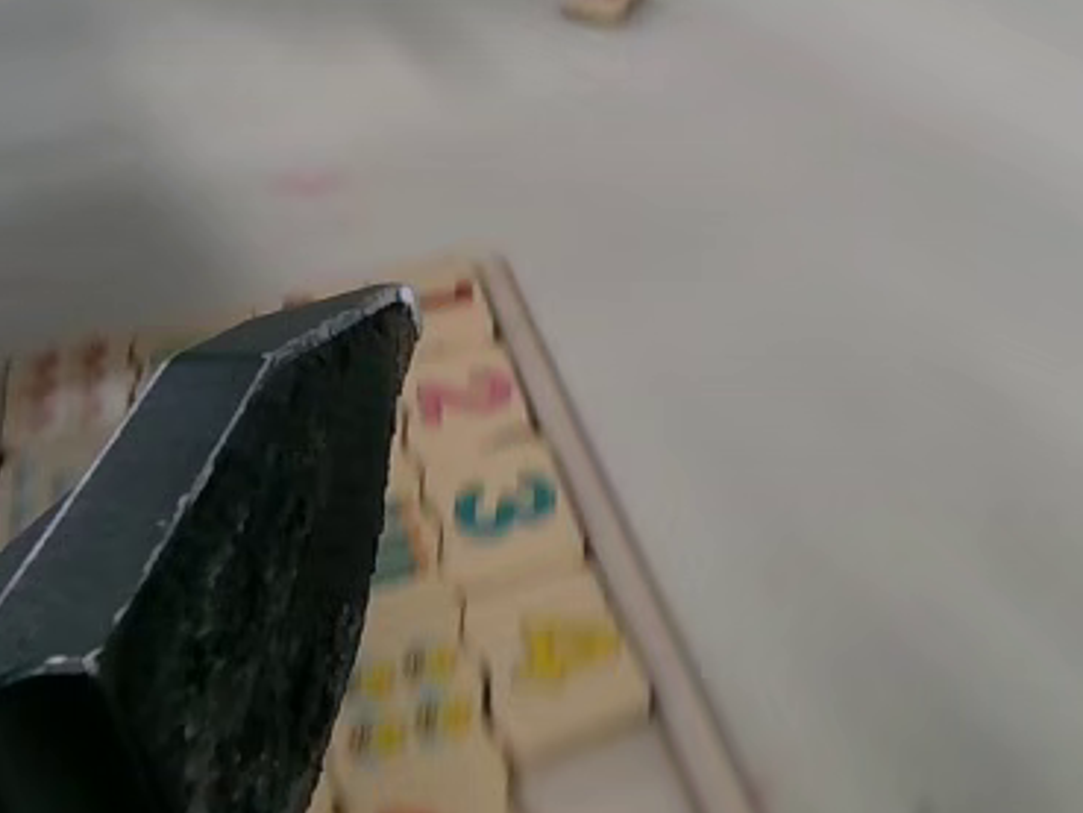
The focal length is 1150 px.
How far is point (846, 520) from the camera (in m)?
0.244
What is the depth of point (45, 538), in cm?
6.2
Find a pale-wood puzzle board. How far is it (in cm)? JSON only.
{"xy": [535, 790], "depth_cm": 19.2}
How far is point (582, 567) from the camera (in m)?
0.227
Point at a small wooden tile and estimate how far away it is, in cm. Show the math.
Position in the image: (567, 673)
Edge pixels: (492, 685), (625, 641)
Apparent size = √((625 − 492)² + (685 − 641)²) = 140 px
Physical size ≈ 2.5 cm
Distance = focal length × physical size / apparent size = 1150 × 2.5 / 140 = 20.5 cm
